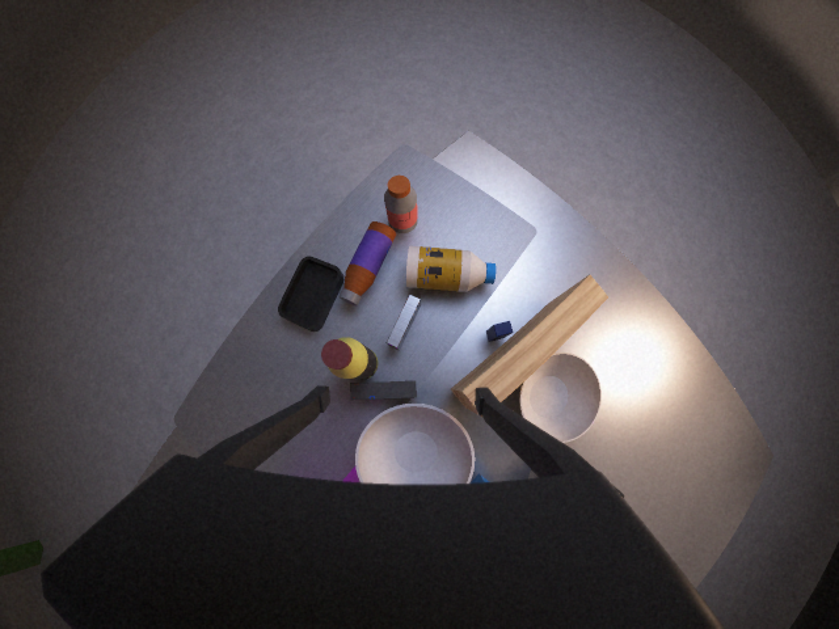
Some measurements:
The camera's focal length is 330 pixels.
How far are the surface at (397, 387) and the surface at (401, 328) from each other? 7.9 cm.
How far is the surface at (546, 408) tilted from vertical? 90 degrees.
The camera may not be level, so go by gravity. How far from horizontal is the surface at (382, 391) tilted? 0 degrees.
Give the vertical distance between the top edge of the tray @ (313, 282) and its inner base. 1.6 cm.
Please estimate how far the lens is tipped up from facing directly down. 12 degrees.
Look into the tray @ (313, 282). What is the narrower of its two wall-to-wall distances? 6.1 cm.
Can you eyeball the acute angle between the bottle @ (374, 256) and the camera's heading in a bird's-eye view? 26 degrees.
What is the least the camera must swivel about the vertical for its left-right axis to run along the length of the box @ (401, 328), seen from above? 65 degrees.
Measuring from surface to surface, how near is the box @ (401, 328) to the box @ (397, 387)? 4.4 cm.
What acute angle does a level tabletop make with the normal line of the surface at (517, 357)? 89 degrees.
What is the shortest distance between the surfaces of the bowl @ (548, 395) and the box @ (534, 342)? 0.9 cm.
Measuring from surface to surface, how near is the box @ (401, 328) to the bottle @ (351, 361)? 2.3 cm.
